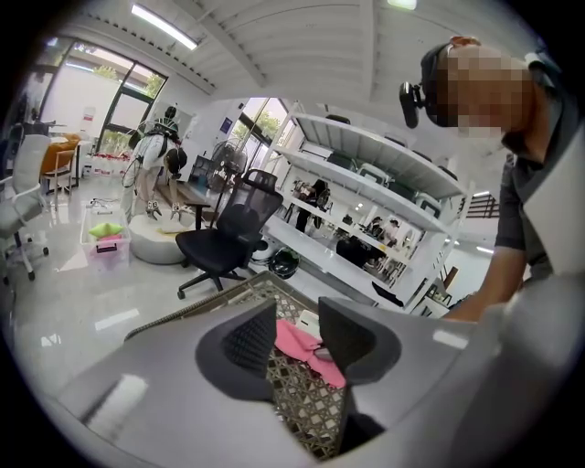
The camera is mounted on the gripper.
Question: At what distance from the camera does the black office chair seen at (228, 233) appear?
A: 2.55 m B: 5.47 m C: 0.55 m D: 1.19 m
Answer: D

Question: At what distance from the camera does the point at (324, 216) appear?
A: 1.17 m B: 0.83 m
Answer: A

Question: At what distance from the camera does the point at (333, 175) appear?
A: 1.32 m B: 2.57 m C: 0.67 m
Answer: A

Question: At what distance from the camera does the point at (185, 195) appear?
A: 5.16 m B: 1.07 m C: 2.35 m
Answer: C

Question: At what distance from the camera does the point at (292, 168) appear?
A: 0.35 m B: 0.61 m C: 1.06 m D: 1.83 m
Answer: D

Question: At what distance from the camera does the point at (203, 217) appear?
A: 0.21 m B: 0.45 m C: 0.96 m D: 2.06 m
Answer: D

